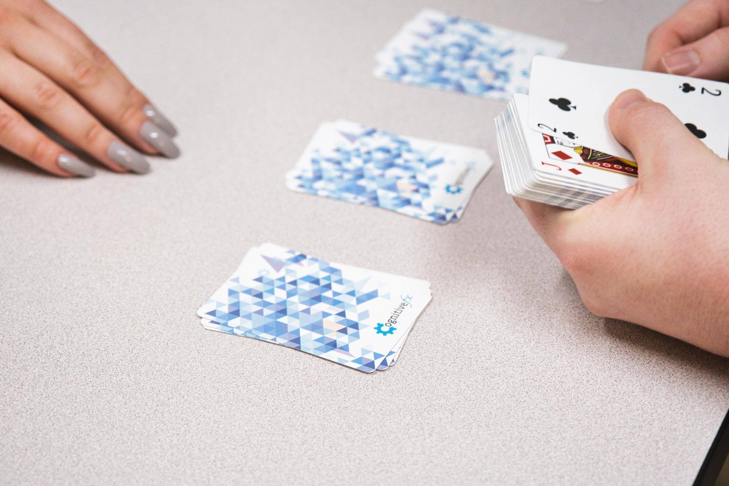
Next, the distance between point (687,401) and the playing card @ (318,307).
16.1 cm
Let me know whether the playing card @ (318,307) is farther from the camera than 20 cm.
yes
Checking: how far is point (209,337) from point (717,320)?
21.0 cm
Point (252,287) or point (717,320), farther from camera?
point (252,287)
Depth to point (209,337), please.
37.1 cm
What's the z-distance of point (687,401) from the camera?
34.7 cm
